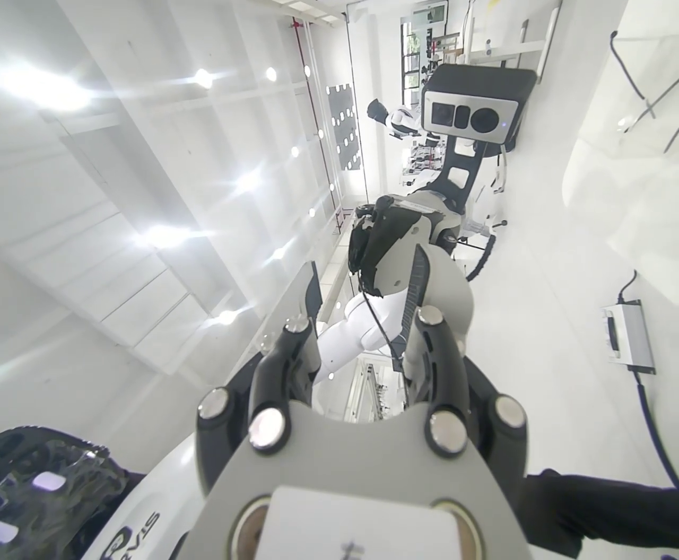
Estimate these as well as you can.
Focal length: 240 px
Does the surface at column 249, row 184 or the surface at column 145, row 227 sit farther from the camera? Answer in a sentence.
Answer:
Looking at the surface at column 249, row 184 and the surface at column 145, row 227, the one further back is the surface at column 249, row 184.
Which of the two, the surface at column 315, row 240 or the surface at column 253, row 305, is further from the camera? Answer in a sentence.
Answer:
Of the surface at column 315, row 240 and the surface at column 253, row 305, the more distant from the viewpoint is the surface at column 315, row 240.
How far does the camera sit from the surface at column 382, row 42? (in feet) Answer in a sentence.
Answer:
The surface at column 382, row 42 has a depth from the camera of 18.8ft.
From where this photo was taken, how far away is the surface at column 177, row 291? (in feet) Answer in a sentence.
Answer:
The camera is separated from the surface at column 177, row 291 by 13.1ft.
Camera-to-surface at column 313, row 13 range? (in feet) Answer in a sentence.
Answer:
The camera is separated from the surface at column 313, row 13 by 19.3ft.
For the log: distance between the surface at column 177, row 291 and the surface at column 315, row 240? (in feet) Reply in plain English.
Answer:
Straight-line distance, the surface at column 177, row 291 to the surface at column 315, row 240: 12.5ft.
